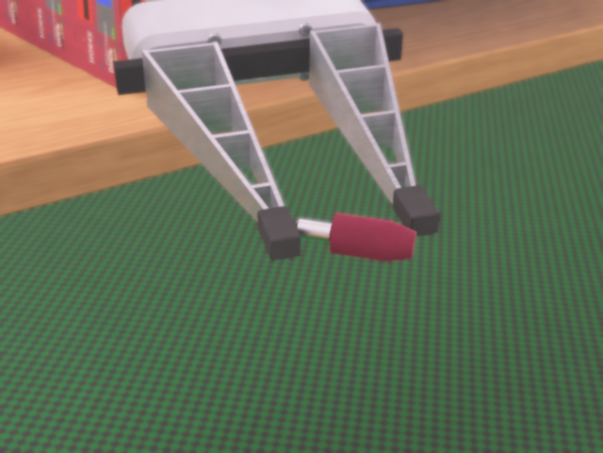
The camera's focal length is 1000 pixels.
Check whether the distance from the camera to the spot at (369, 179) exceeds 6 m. no
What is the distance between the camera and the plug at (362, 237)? roughly 0.28 m
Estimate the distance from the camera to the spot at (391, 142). roughly 0.33 m
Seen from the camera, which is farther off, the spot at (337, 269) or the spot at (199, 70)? the spot at (337, 269)
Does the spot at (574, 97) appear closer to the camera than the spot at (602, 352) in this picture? no
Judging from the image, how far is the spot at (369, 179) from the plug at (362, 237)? roughly 2.35 m
